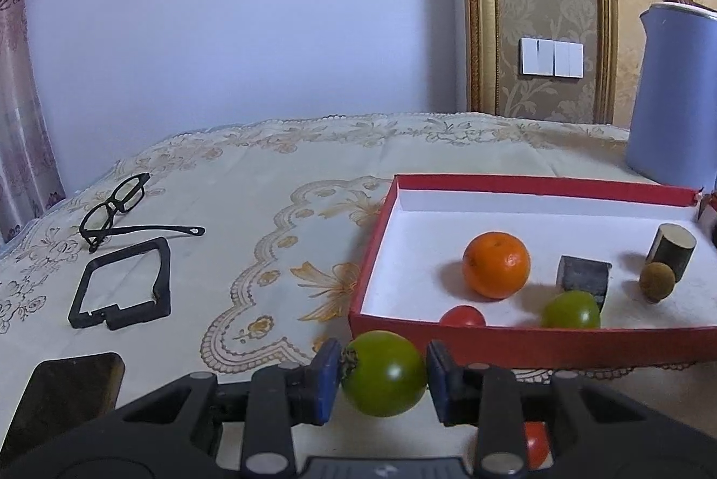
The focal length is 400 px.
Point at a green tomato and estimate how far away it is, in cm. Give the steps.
Pixel: (383, 382)
Edges: (383, 331), (383, 417)
Apparent size = 417 − 331 = 86 px
True size ≈ 3.2 cm
Depth = focal length × true size ÷ apparent size = 400 × 3.2 ÷ 86 = 14.9 cm
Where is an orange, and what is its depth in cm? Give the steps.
Pixel: (497, 263)
Edges: (462, 265), (530, 265)
Apparent size = 530 − 462 = 68 px
True size ≈ 4.3 cm
Depth = focal length × true size ÷ apparent size = 400 × 4.3 ÷ 68 = 25.3 cm
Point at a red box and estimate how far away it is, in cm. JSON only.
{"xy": [431, 217], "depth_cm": 35.1}
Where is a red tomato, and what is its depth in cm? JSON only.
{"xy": [461, 314], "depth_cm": 20.8}
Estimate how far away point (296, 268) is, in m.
0.293
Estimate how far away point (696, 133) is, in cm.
35.9
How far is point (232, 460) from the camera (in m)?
0.154
